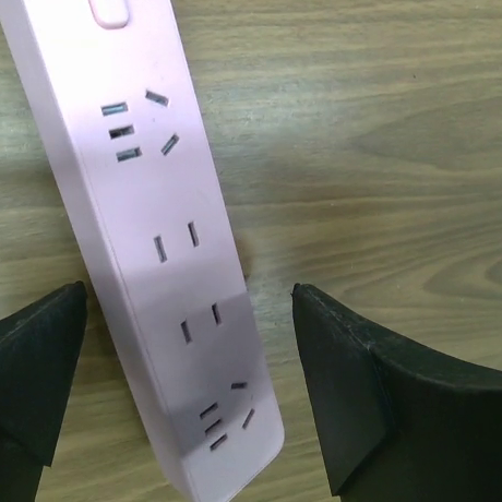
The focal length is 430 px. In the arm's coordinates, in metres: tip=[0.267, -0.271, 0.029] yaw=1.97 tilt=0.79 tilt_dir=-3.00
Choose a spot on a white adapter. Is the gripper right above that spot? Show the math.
White adapter: at (95, 44)
Where the gripper would land: (189, 292)
Offset right in the image ~ -0.030 m
Offset up in the image ~ 0.073 m
Image right, in the arm's axes = (cos(yaw), sin(yaw)) = (cos(1.97), sin(1.97)) = (-0.389, 0.921)
Image up, in the arm's axes = (-sin(yaw), cos(yaw)) = (-0.921, -0.389)
Move = offset right * image right + offset up * image up = -0.030 * (-0.389, 0.921) + 0.073 * (-0.921, -0.389) = (-0.056, -0.056) m
Goal = tip + move = (0.267, -0.271) + (-0.056, -0.056) = (0.211, -0.327) m
Length of the move = sqrt((-0.056)**2 + (-0.056)**2) = 0.079 m
Lined up (within 0.02 m)? 0.079 >= 0.02, so no
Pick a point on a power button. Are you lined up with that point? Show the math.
Power button: at (114, 19)
Where the gripper would land: (189, 292)
Offset right in the image ~ -0.024 m
Offset up in the image ~ 0.081 m
Image right, in the arm's axes = (cos(yaw), sin(yaw)) = (cos(1.97), sin(1.97)) = (-0.389, 0.921)
Image up, in the arm's axes = (-sin(yaw), cos(yaw)) = (-0.921, -0.389)
Move = offset right * image right + offset up * image up = -0.024 * (-0.389, 0.921) + 0.081 * (-0.921, -0.389) = (-0.065, -0.054) m
Goal = tip + move = (0.267, -0.271) + (-0.065, -0.054) = (0.202, -0.325) m
Length of the move = sqrt((-0.065)**2 + (-0.054)**2) = 0.085 m
Lined up (within 0.02 m)? 0.085 >= 0.02, so no
